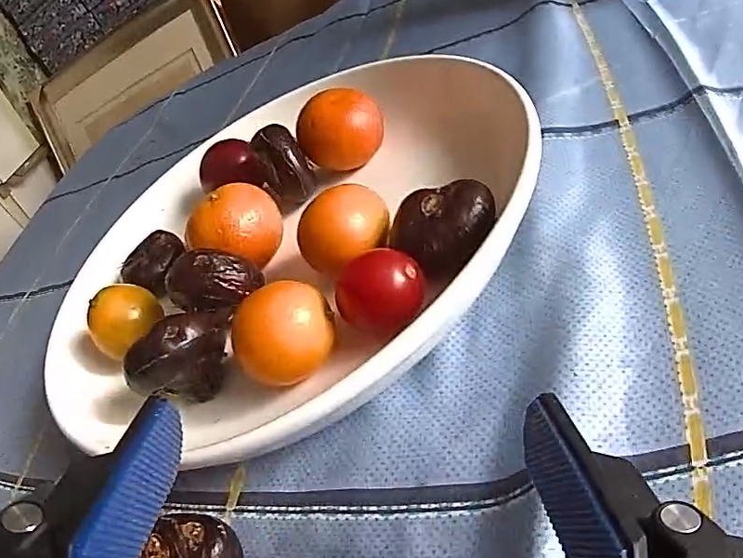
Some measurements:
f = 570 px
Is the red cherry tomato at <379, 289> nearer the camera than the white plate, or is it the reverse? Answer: the red cherry tomato
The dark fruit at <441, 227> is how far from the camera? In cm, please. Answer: 20cm
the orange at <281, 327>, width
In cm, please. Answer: 4cm
